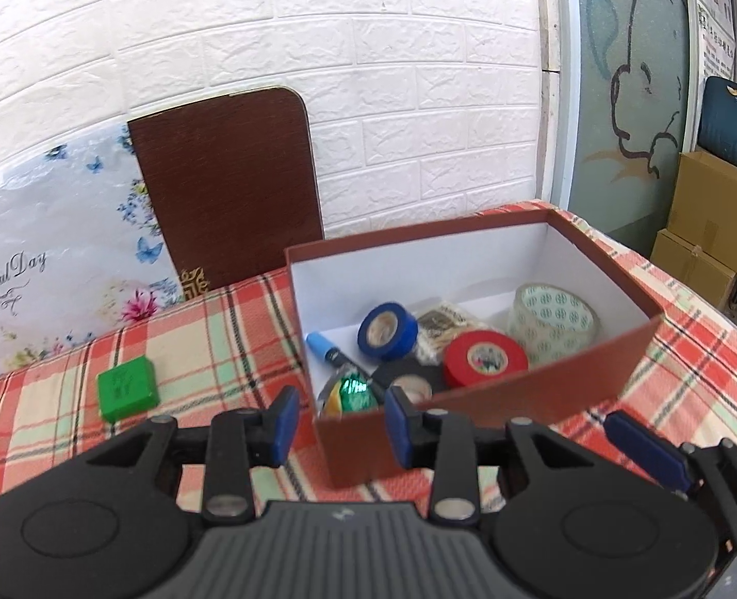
Operator: What distance separates the spot at (480, 413) from the tablecloth at (43, 438)?
Robot: 416 mm
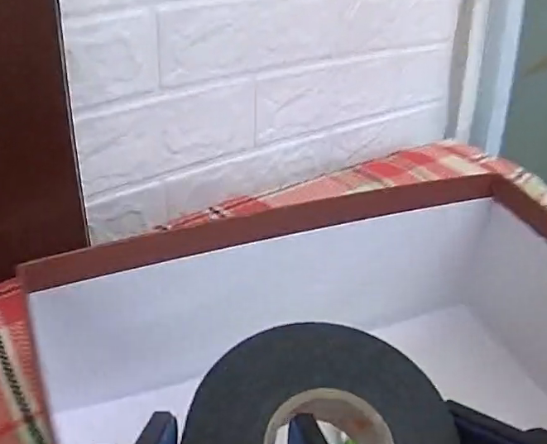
Operator: What distance separates the spot at (515, 350) from the spot at (266, 303)?
Robot: 162 mm
